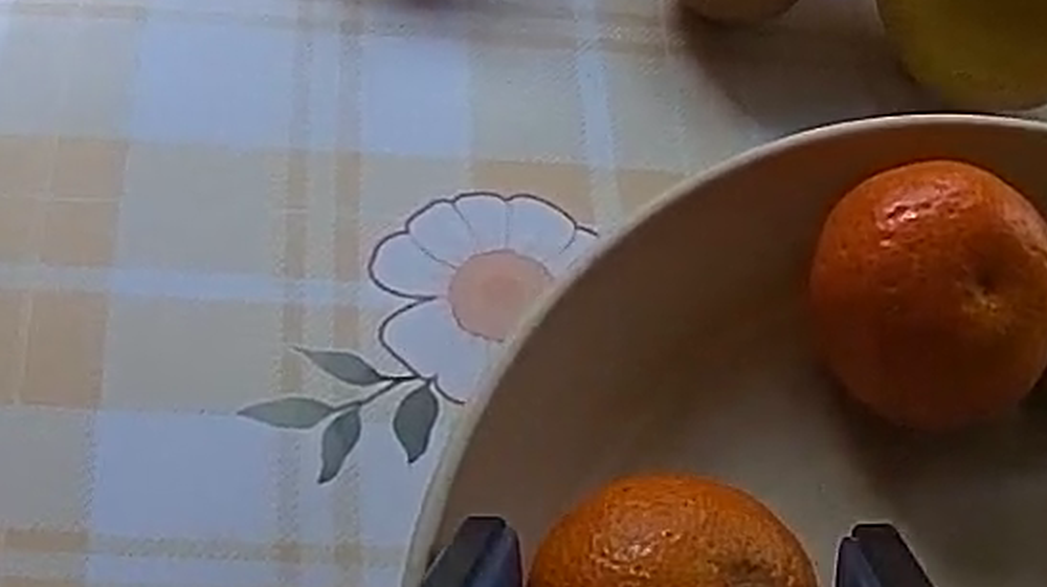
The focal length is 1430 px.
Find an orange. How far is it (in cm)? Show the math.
Location: (936, 291)
Opposite edges: (935, 161), (935, 431)
Span in the image = 431 − 161 = 270 px
Real span ≈ 3.9 cm
Distance from the camera = focal length × real span ÷ span in the image = 1430 × 3.9 ÷ 270 = 20.7 cm
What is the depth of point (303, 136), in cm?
23.0
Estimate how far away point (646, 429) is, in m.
0.20
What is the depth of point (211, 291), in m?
0.21
